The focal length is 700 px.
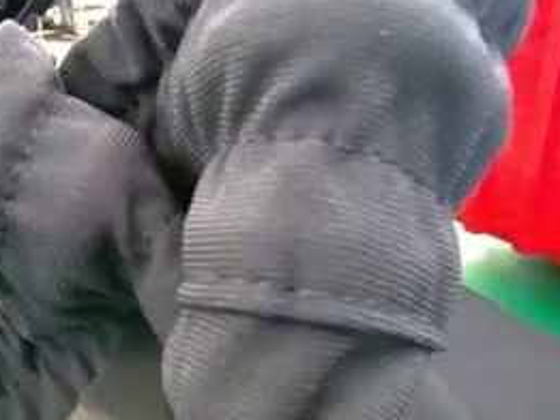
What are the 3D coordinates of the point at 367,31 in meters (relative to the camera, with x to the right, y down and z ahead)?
(0.009, -0.019, 0.079)

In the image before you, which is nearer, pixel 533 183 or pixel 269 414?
pixel 269 414

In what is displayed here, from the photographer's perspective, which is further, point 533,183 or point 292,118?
point 533,183

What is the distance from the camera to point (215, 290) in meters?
0.077

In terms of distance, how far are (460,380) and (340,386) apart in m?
0.262

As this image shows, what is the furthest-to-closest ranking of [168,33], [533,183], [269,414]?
[533,183] > [168,33] > [269,414]

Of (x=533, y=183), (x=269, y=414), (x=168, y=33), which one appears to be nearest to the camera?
(x=269, y=414)

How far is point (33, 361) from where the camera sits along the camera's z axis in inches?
4.90

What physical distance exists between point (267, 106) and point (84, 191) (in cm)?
3.4

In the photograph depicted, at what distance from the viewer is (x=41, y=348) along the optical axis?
0.404 ft

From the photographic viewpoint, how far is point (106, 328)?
0.379 ft

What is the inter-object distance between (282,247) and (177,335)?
16 mm

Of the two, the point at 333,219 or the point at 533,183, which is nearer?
the point at 333,219

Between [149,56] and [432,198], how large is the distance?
0.044 meters

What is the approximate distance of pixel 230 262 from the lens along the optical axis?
77mm

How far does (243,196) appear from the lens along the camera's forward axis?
7.9cm

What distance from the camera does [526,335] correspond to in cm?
35.6

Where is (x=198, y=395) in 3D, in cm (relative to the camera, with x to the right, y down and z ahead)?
(-0.9, 2.0, 7.3)

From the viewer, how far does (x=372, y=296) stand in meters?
0.076

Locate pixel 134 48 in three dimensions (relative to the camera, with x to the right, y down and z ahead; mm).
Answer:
(-21, -23, 99)

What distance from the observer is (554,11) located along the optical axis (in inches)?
13.90
